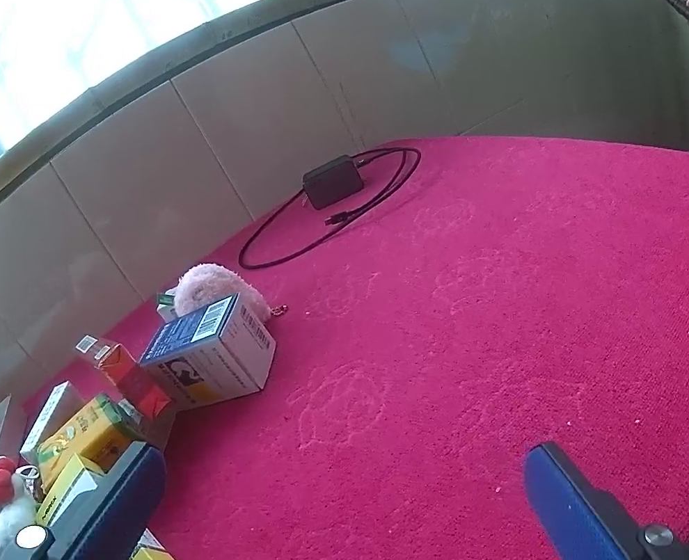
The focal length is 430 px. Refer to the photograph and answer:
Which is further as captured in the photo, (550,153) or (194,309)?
(550,153)

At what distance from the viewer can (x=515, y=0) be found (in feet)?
2.41

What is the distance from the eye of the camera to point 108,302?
0.55m

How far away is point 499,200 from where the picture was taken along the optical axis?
341mm

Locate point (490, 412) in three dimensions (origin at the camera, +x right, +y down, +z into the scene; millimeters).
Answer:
(67, 60, 182)

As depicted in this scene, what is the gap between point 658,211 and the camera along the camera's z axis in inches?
9.05

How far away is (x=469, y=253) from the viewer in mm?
298

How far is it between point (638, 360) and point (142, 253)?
0.59 meters

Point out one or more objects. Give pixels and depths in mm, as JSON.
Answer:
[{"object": "cloth", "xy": [490, 335], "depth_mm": 224}]

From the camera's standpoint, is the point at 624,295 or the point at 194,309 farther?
the point at 194,309

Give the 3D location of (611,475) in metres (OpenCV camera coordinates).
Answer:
(0.101, 0.071, 0.127)

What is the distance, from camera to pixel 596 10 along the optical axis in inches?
34.05

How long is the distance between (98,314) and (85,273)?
0.209 feet

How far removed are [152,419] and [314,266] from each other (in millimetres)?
207

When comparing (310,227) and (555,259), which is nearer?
(555,259)

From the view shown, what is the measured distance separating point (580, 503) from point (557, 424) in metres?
0.10

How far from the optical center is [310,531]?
17.0 centimetres

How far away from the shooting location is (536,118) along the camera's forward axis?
32.74 inches
